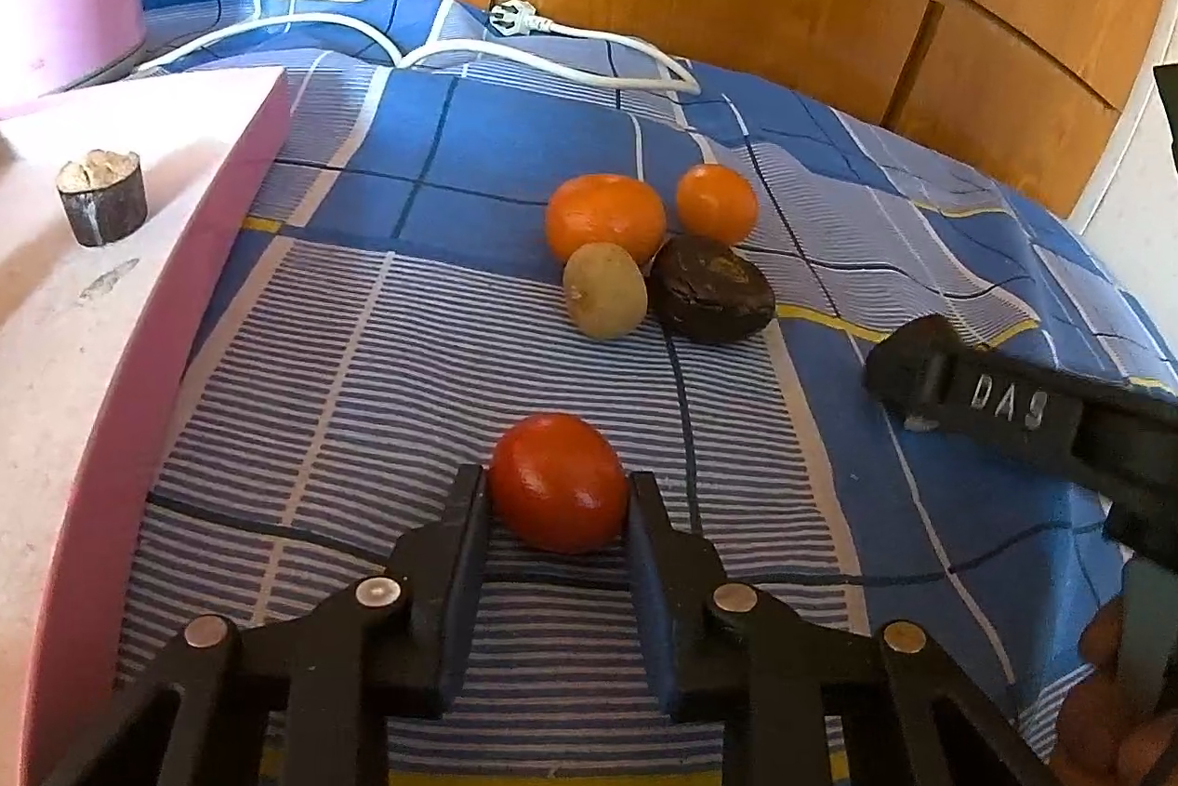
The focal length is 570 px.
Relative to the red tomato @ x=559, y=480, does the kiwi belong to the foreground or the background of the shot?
The background.

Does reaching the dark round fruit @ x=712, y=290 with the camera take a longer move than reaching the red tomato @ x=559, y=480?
Yes.

